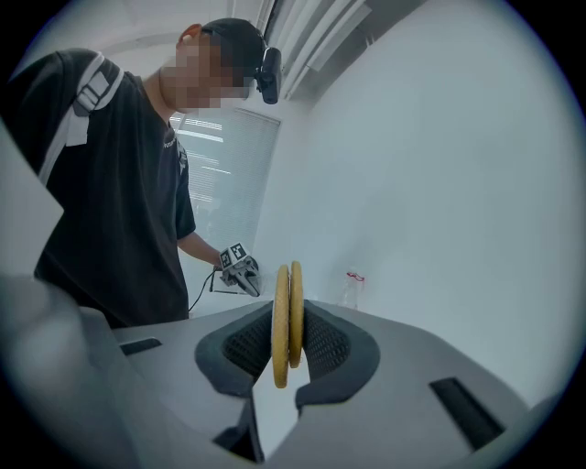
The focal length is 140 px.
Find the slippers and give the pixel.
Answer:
(286, 315)

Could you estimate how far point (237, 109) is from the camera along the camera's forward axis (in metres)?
1.24

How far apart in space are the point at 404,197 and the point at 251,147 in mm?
1516

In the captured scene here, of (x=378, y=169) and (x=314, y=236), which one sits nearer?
(x=378, y=169)

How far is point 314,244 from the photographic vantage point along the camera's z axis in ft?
2.68

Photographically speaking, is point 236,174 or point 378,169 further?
point 236,174

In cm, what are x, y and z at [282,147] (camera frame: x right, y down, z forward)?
(-9.8, -96.1, 142.2)

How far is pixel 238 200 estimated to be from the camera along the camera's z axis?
1.39 metres

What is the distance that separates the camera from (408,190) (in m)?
0.36

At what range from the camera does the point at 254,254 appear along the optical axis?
4.811 feet

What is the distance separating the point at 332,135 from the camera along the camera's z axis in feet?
2.73

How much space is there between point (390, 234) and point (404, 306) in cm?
23.3

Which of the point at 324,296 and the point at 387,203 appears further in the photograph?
the point at 324,296

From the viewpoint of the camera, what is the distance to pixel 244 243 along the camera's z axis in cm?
145.6

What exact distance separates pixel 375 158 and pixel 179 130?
1.92m

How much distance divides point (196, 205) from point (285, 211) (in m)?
0.93

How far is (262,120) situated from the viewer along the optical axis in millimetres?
1342

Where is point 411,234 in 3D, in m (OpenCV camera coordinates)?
(0.362, 0.004, 0.339)
